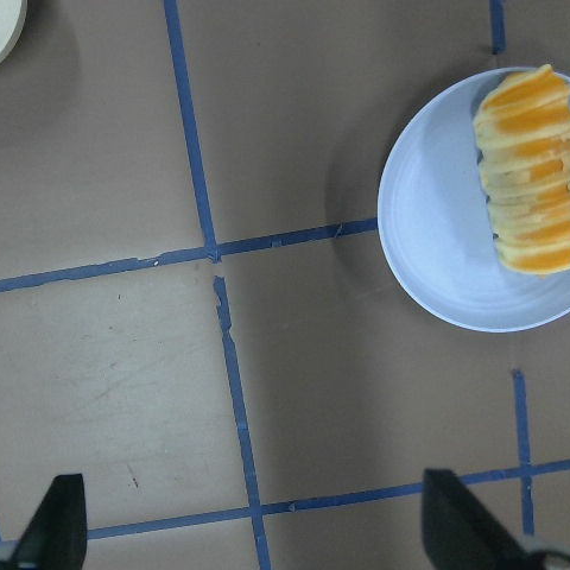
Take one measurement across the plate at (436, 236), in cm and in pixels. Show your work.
True size ≈ 19.2 cm
Opposite edges: (439, 94), (502, 331)
Size in the image = √((502 - 439)² + (331 - 94)²) = 245 px
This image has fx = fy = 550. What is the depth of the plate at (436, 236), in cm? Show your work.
Depth = focal length · true size / size in the image = 550 · 19.2 / 245 = 43.1 cm
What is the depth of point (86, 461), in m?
0.493
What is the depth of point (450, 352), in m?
0.468
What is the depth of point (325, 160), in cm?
44.1
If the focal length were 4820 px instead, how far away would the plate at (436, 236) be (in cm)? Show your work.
Depth = focal length · true size / size in the image = 4820 · 19.2 / 245 = 377.7 cm
